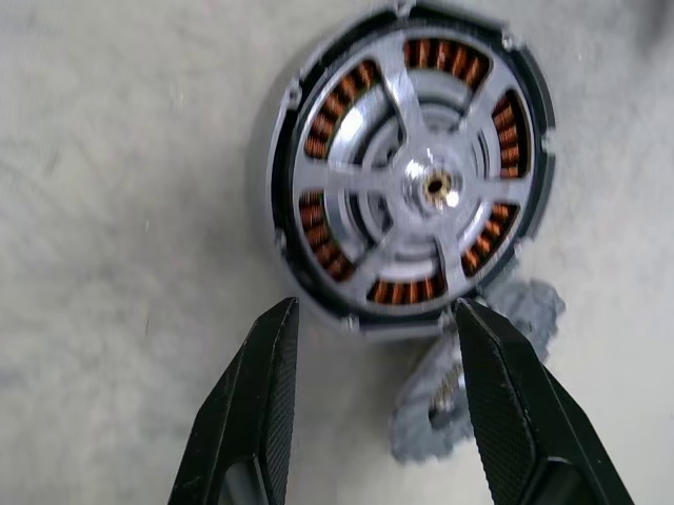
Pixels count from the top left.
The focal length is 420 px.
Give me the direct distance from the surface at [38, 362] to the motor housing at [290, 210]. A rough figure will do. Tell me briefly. 0.08 m
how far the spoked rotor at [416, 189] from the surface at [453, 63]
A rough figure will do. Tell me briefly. approx 0.04 m
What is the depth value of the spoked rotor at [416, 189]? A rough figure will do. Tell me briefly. 0.12 m from the camera.
